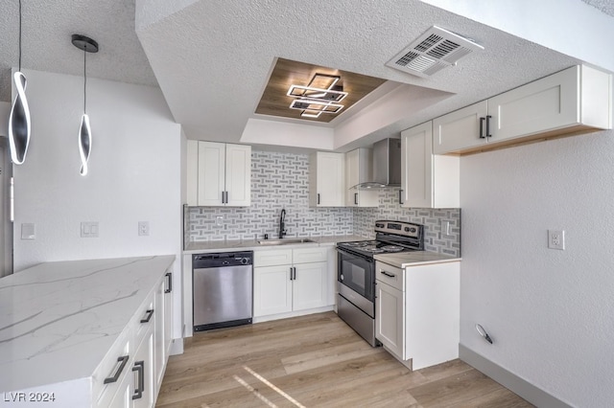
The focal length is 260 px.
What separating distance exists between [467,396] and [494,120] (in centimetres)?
201

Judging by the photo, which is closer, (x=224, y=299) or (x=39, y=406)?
(x=39, y=406)

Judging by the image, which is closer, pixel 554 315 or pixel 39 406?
pixel 39 406

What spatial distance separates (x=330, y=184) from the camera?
3.73 meters

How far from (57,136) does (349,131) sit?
277 centimetres

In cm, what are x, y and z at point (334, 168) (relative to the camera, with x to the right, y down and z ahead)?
(39, -51, 375)

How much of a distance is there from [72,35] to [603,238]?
3422mm

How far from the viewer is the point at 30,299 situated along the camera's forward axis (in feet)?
4.23

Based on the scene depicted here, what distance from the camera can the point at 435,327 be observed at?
2309mm

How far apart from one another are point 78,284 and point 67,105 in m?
1.56

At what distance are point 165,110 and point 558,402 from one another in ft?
12.2

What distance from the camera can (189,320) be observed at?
280 centimetres

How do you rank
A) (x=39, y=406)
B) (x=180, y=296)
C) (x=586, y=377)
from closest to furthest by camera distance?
1. (x=39, y=406)
2. (x=586, y=377)
3. (x=180, y=296)

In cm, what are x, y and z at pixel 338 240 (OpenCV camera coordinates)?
(42, 50, 354)

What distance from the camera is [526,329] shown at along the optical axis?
6.29ft

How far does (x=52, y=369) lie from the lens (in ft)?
2.48

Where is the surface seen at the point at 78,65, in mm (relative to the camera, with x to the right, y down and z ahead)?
(-1754, -1063, 2010)

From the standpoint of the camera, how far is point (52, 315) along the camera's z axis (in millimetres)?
1106

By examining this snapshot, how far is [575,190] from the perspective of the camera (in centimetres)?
165

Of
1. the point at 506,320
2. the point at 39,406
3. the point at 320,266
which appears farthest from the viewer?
the point at 320,266

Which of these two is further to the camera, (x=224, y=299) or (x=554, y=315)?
(x=224, y=299)

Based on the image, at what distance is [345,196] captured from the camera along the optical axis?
3789 mm

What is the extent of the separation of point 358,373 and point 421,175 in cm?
183
